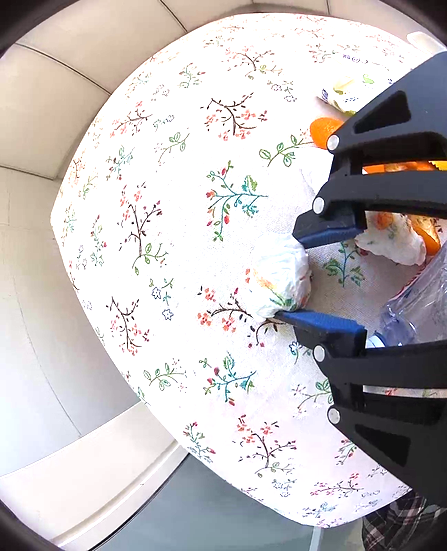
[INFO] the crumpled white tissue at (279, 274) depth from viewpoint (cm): 9.4
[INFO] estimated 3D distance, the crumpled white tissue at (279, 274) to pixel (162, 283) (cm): 9.7
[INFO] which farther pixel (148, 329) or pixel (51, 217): pixel (51, 217)
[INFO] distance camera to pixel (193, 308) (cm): 15.0
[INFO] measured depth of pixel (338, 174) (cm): 6.4
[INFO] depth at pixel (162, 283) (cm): 15.8
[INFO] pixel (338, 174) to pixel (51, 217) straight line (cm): 35.5
